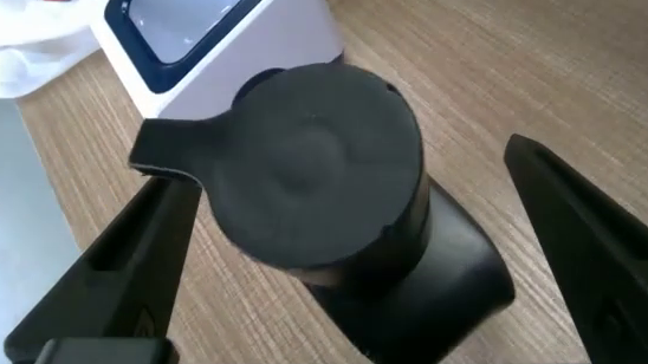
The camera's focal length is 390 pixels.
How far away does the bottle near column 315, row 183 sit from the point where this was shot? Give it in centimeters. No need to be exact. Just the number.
5
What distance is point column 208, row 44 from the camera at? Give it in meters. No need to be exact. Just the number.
0.17
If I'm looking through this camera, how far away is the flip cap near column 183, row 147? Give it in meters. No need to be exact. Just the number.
0.06
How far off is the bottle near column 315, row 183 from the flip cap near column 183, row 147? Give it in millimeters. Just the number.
23
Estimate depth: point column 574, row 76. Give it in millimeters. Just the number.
187
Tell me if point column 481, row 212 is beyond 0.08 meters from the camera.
yes
